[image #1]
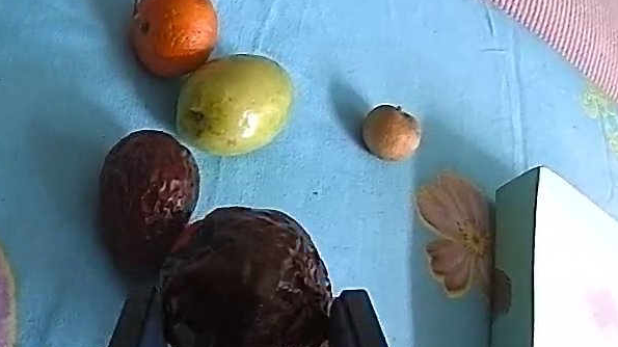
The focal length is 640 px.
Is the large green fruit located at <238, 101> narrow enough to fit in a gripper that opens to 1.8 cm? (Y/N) N
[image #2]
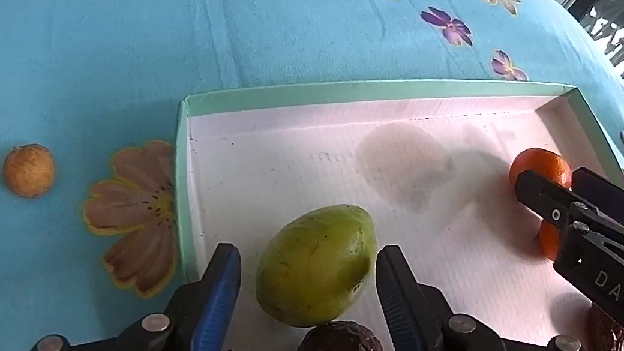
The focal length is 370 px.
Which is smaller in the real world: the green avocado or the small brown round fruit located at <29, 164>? the small brown round fruit
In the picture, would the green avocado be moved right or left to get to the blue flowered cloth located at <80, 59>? left
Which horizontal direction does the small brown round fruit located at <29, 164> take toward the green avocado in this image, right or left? right
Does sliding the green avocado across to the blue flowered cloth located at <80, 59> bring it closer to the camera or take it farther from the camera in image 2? farther
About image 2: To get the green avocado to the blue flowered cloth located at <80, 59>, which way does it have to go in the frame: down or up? up
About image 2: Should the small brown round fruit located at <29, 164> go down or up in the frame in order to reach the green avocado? down
